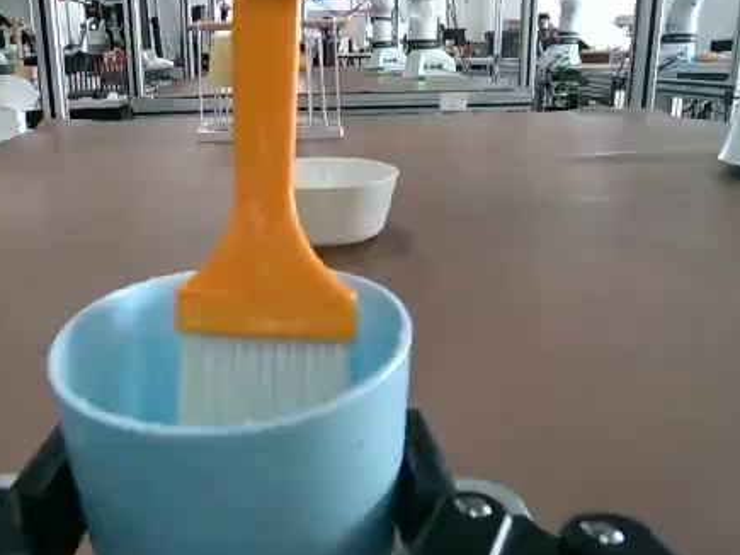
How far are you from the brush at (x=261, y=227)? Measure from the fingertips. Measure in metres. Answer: 0.055
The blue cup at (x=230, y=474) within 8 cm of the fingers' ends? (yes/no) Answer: yes
